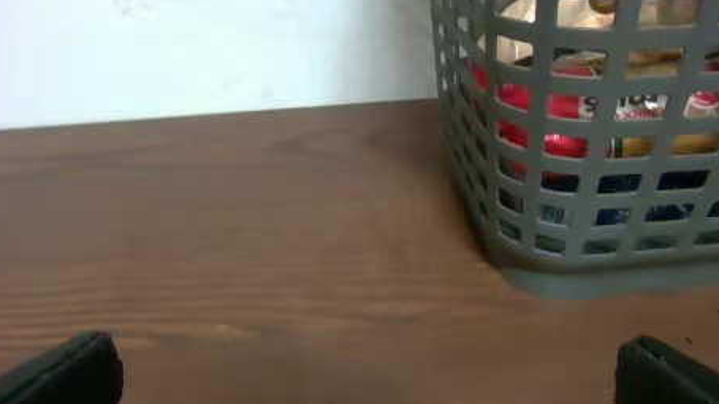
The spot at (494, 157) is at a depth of 290 millimetres.
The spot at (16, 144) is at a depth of 570 millimetres.
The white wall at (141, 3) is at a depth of 548 millimetres.
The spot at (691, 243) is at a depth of 306 millimetres.
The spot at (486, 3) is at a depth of 244 millimetres.
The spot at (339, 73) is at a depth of 600 millimetres.
